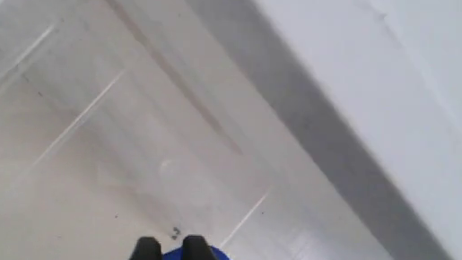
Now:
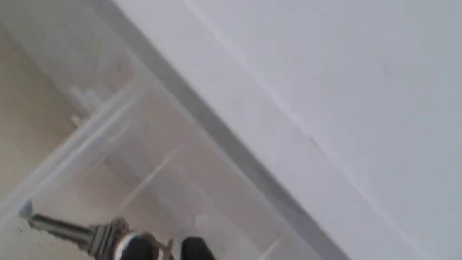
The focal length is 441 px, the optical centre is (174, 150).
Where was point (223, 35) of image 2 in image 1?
out of view
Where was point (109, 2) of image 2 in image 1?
out of view
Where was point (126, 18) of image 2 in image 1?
out of view
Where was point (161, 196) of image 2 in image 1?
[110, 134]
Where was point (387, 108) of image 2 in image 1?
out of view
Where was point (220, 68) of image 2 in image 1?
out of view
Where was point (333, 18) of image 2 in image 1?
out of view
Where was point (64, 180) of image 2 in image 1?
out of view
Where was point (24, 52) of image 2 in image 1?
out of view
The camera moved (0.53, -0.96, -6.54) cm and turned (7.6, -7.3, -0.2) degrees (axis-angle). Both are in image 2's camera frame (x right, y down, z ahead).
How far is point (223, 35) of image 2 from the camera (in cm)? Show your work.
Match in image 1: out of view, so can't triangulate
Depth ≈ 16.1 cm
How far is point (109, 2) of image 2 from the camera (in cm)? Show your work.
Match in image 1: out of view, so can't triangulate
Depth ≈ 15.4 cm
